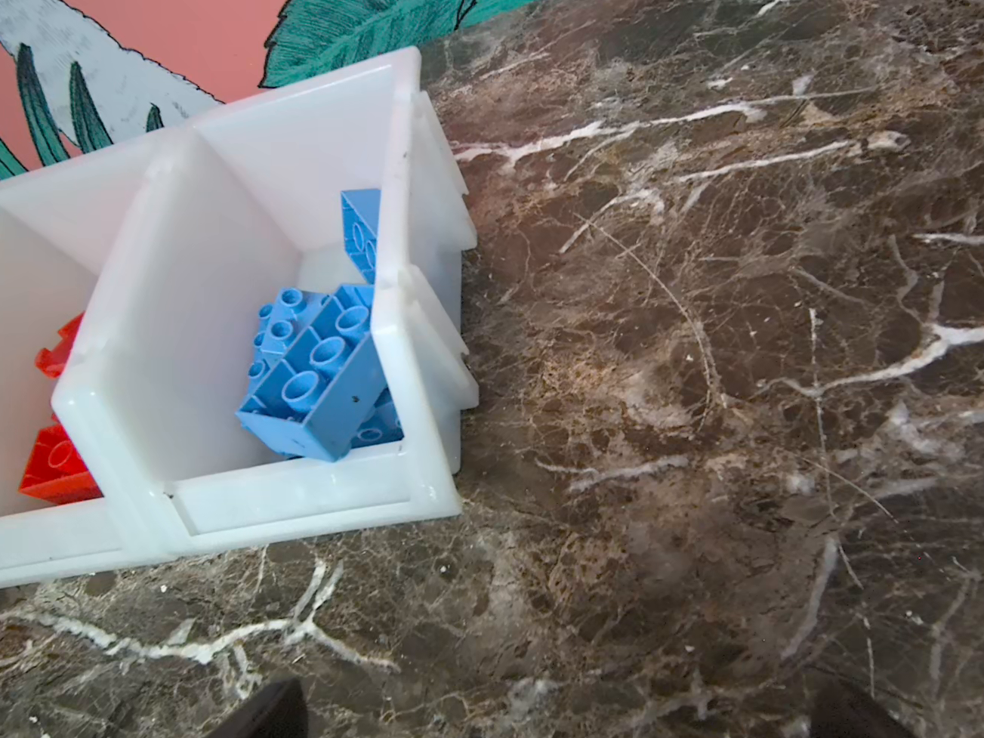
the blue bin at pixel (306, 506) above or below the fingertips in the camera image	above
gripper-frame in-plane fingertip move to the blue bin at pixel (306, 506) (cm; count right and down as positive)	[-8.8, 2.3]
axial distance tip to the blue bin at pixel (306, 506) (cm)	9.1
